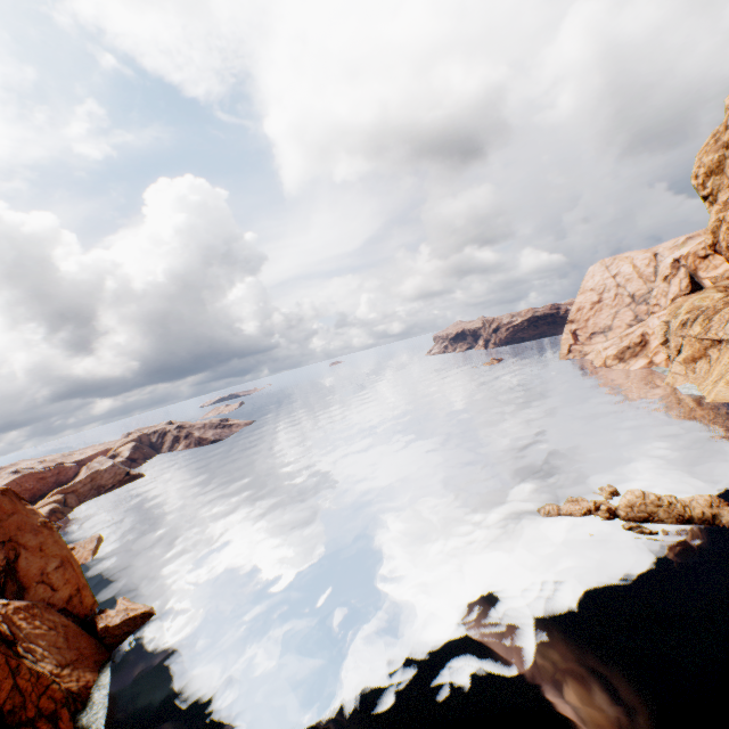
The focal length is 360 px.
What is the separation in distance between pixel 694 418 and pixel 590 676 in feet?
156

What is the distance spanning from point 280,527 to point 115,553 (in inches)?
1249

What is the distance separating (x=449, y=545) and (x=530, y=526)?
904 centimetres

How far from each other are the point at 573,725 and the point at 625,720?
2.87 metres

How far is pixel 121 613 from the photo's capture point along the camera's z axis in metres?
42.1

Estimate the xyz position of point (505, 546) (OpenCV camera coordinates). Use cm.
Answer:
(1465, 1893, 3797)

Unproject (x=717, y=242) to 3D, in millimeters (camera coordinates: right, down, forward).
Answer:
(20311, -7055, 21000)

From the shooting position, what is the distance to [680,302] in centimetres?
7688

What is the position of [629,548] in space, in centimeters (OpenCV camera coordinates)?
(2416, 1678, 3325)

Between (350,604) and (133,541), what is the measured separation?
1980 inches

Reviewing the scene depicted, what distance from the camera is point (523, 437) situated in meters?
64.2

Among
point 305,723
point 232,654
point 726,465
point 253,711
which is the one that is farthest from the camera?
point 726,465

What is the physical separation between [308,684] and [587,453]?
45.4 m

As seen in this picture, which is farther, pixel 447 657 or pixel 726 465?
pixel 726 465

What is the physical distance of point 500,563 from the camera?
3575 cm

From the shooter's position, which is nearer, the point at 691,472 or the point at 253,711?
the point at 253,711

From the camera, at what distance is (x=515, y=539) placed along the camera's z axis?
38.6 metres

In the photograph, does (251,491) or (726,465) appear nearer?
(726,465)

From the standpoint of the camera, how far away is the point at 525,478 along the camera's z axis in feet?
165

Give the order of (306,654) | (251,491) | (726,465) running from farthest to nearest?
(251,491) → (726,465) → (306,654)

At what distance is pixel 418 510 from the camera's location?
4953 centimetres

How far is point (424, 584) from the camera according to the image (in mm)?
35656

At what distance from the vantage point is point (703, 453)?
147 feet
